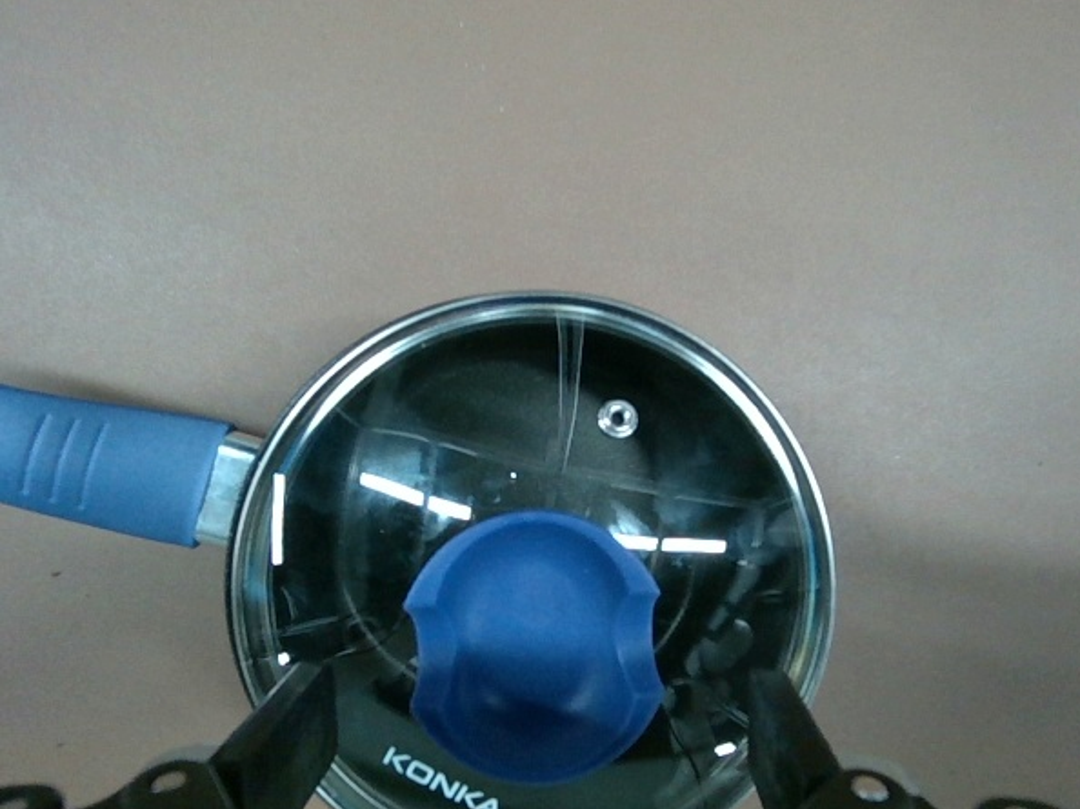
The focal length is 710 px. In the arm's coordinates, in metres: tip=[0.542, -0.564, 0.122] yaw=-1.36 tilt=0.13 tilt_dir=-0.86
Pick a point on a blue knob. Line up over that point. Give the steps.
Blue knob: at (539, 688)
Going straight down, the gripper lands at: (543, 708)
Offset right in the image ≈ -0.001 m
Offset up in the image ≈ 0.004 m
Image right, in the arm's axes = (cos(yaw), sin(yaw)) = (cos(-1.36), sin(-1.36)) = (0.209, -0.978)
Image up, in the arm's axes = (-sin(yaw), cos(yaw)) = (0.978, 0.209)
Move = offset right * image right + offset up * image up = -0.001 * (0.209, -0.978) + 0.004 * (0.978, 0.209) = (0.004, 0.002) m
Target = tip + move = (0.542, -0.564) + (0.004, 0.002) = (0.546, -0.562) m
Length of the move = sqrt(0.004^2 + 0.002^2) = 0.004 m
Lined up before the move (within 0.02 m)? 0.004 < 0.02, so yes
